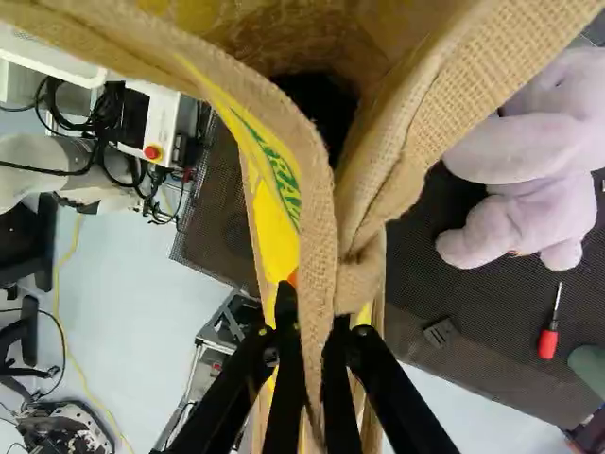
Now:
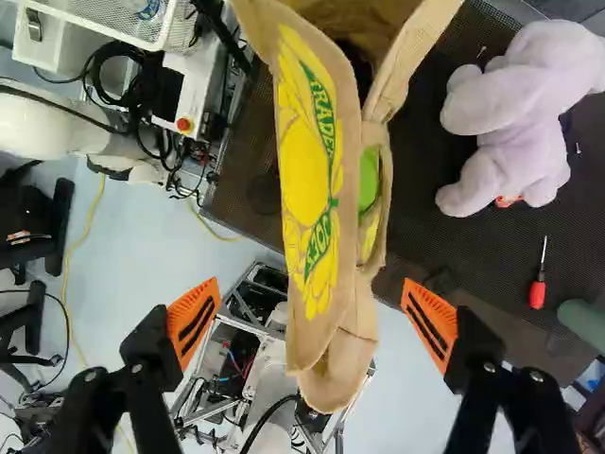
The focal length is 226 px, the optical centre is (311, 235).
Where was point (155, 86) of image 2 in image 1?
[121, 108]
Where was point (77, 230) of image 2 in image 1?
[64, 245]
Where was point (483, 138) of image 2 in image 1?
[495, 188]
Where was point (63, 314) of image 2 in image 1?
[58, 329]
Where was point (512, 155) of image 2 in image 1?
[530, 212]
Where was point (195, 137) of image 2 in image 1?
[167, 165]
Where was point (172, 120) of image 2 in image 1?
[140, 147]
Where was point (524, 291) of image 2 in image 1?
[533, 339]
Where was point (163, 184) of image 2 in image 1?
[139, 211]
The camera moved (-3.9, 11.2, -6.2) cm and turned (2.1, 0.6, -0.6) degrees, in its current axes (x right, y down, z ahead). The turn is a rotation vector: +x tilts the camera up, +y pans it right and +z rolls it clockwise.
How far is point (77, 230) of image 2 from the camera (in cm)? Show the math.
In image 1: (64, 245)
Lens distortion: too large to triangulate
Depth ≈ 124.1 cm
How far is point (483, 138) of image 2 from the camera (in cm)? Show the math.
In image 1: (495, 188)
Lens distortion: small
Without the rotation = (495, 188) rotated by (-2.1, -0.6, 0.6) degrees = (490, 199)
Parallax in y = 199 - 138 = 61 px
Pixels from centre = 199 - 235 = -36 px
Depth = (focal length · move down - pixels from centre · move ahead) / parallax = (226 · 11.2 - (-36) · (-6.2)) / 61 = (2531.2 - 223.2) / 61 = 2308 / 61 = 37.8 cm
